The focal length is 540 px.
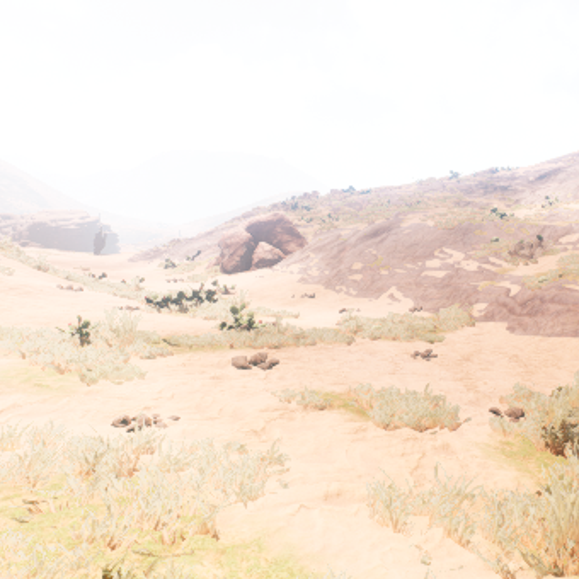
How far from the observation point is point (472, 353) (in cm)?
965

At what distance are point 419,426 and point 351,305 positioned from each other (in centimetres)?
1093

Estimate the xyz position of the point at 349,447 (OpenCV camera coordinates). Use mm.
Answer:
(486, 1179, 4283)

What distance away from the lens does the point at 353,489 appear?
3.50 meters

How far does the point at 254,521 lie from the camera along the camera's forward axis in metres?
3.01

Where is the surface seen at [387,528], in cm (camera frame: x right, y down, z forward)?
(54, 126, 303)

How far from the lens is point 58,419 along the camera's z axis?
14.5ft

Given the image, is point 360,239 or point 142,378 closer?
point 142,378

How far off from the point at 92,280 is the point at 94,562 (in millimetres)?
15055

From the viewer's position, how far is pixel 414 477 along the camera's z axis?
3837 mm

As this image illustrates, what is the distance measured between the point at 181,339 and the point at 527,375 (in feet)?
17.1

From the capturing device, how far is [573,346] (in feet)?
32.4

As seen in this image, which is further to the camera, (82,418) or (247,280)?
(247,280)

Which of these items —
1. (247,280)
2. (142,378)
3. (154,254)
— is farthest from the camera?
(154,254)

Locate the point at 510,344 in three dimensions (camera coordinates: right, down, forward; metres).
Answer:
(4.32, 1.05, 10.37)

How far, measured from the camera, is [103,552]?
8.66 feet

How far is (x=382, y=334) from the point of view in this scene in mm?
11173

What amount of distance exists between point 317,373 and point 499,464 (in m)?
3.17

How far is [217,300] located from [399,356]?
6520 millimetres

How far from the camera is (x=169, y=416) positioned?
15.5 feet

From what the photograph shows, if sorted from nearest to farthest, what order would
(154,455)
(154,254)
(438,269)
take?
(154,455), (438,269), (154,254)

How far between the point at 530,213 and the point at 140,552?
23843 millimetres

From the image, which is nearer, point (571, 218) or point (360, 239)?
point (571, 218)
